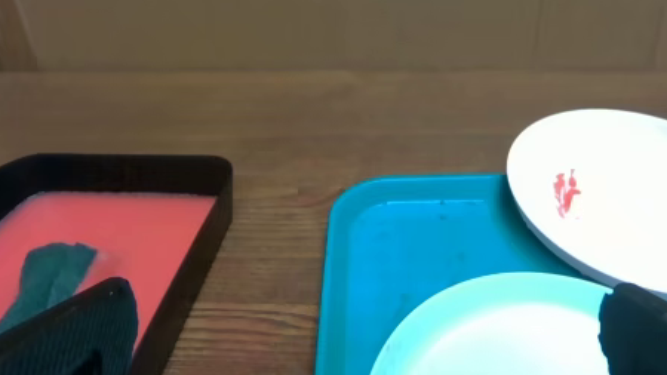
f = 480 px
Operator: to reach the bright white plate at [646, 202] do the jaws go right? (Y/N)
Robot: Y
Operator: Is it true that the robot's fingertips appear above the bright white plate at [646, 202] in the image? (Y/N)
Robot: N
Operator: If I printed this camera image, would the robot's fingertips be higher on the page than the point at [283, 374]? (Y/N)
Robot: Y
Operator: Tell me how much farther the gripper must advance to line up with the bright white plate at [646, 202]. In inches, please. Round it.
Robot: approximately 9 inches
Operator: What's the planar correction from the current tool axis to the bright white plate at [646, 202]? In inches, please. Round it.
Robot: right 8 inches, down 5 inches
